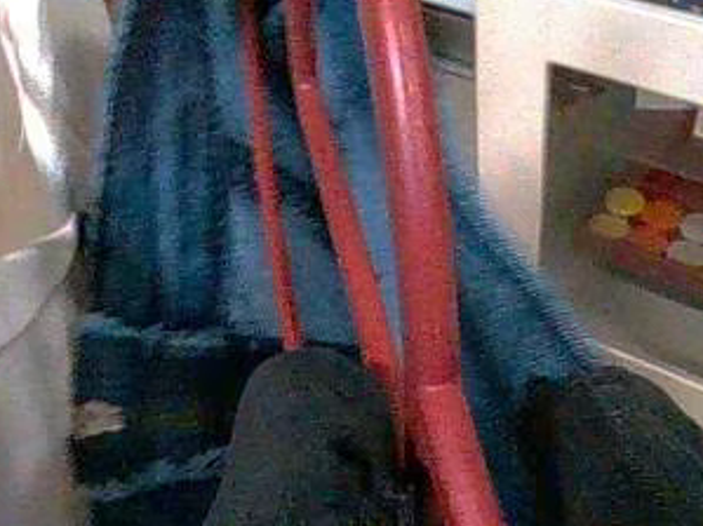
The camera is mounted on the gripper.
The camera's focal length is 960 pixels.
How far away does point (523, 456) sit from the point where this was shot? A rough figure will do. Tell me briefly.
Answer:
Roughly 8 centimetres.
Tell me the distance from the camera to point (389, 456). A rough figure will do. Tell me briefly.
Answer:
Roughly 8 centimetres from the viewpoint.
What's the depth to point (123, 50)? A rough figure will do. Answer in a sentence.
Answer:
It's 18 centimetres away.
